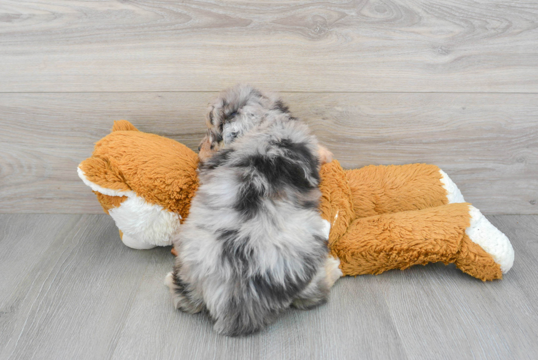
[request] how long is the plush toy at (348, 203)
A: 0.836 meters
B: 0.513 meters
[reply] B
[request] Does the fluffy puppy at (253, 217) fit in 0.07 meters of space side to side?
A: No
B: Yes
[reply] A
[request] how far apart the fluffy puppy at (253, 217) and the plush toy at (348, 203)
A: 0.074 meters
B: 0.302 meters
C: 0.150 meters
D: 0.608 meters
[reply] C
